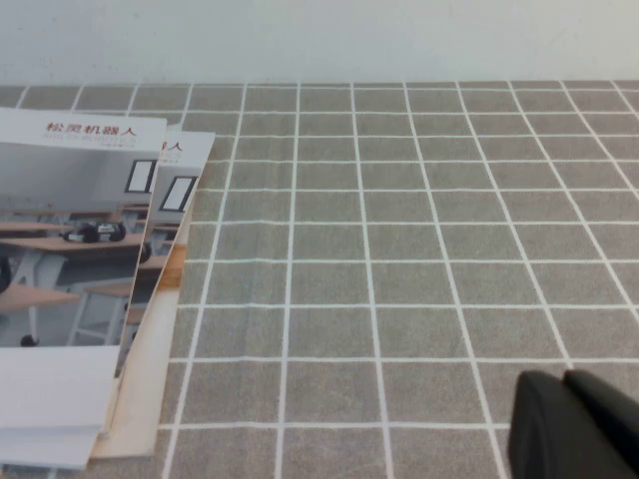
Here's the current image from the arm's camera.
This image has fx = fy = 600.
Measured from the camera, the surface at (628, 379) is 313 mm away.
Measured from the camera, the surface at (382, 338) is 329 mm away.
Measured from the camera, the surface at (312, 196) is 425 mm away.
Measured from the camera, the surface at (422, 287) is 359 mm away.
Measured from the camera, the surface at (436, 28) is 531 mm away.
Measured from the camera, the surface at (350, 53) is 543 mm away.
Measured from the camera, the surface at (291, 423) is 287 mm away.
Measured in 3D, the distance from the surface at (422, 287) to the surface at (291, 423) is 120 mm.
